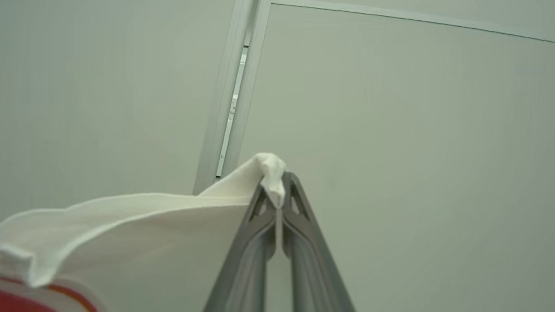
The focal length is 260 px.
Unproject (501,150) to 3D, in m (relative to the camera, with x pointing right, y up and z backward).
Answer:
(0.414, 0.009, -0.494)

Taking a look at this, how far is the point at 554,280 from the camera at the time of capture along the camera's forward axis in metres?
0.492

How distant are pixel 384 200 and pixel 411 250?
0.356ft

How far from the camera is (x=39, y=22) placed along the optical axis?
0.517 m

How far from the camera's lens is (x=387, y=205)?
1.615 feet

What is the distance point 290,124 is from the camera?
0.499 m

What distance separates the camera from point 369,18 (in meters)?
0.500

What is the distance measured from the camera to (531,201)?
485 mm

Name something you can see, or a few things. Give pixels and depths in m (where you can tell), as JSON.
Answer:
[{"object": "garment", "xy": [141, 225]}, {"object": "vertical joint strip", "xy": [239, 75], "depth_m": 0.504}]

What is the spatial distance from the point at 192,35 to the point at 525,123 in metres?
0.648

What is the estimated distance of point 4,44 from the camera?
0.514 meters

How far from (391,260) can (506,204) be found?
0.237 m

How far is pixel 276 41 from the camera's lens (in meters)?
0.506

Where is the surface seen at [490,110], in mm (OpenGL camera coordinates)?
(393, 84, -495)

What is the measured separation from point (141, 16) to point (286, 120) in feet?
1.179
